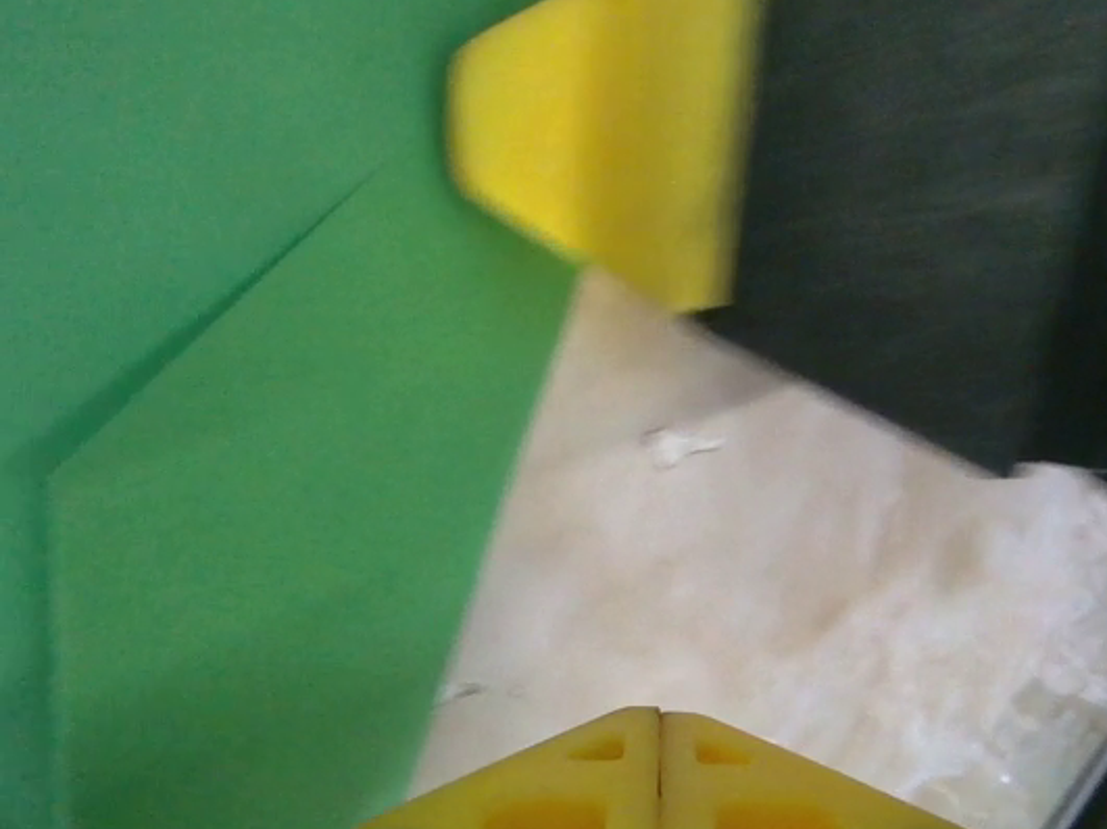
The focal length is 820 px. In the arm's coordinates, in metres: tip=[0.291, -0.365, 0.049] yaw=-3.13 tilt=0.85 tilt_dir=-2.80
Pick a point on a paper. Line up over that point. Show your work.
Paper: pixel (230, 469)
Going straight down, the gripper lands at: (496, 667)
Gap right in the picture ≈ -0.033 m
Gap up in the picture ≈ 0.033 m
Picture right, in the arm's axes = (cos(yaw), sin(yaw)) = (cos(-3.13), sin(-3.13)) = (-1.000, -0.012)
Picture up, in the arm's axes = (-sin(yaw), cos(yaw)) = (0.012, -1.000)
Move = gap right * picture right + gap up * picture up = -0.033 * (-1.000, -0.012) + 0.033 * (0.012, -1.000) = (0.033, -0.033) m
Goal = tip + move = (0.291, -0.365) + (0.033, -0.033) = (0.324, -0.398) m
Length of the move = sqrt(0.033^2 + (-0.033)^2) = 0.047 m
Lined up before moving (within 0.02 m)? 0.047 >= 0.02, so no
